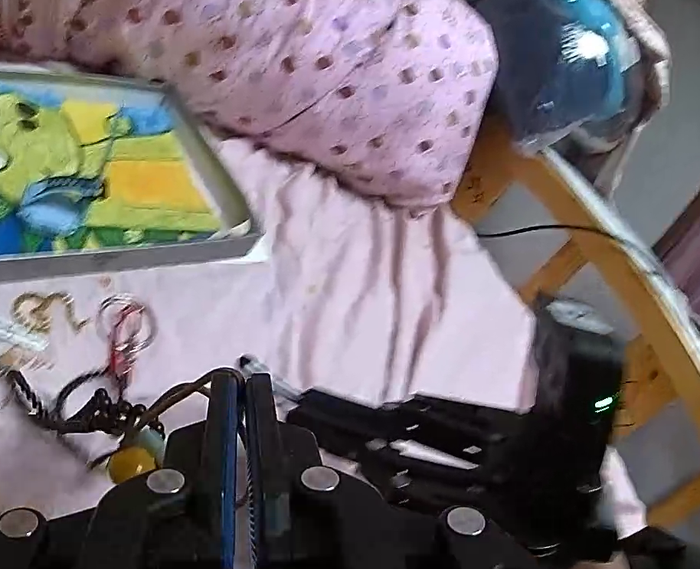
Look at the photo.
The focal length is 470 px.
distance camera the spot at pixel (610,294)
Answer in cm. Its depth is about 65.4 cm.
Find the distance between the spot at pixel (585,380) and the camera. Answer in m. The depth is 0.162 m.
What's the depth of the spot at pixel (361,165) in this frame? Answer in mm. The depth is 632 mm.
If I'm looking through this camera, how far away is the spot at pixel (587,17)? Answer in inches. The camera is 23.7 in from the spot at pixel (587,17).
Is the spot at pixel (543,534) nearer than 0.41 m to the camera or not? yes
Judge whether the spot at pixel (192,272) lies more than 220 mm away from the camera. yes
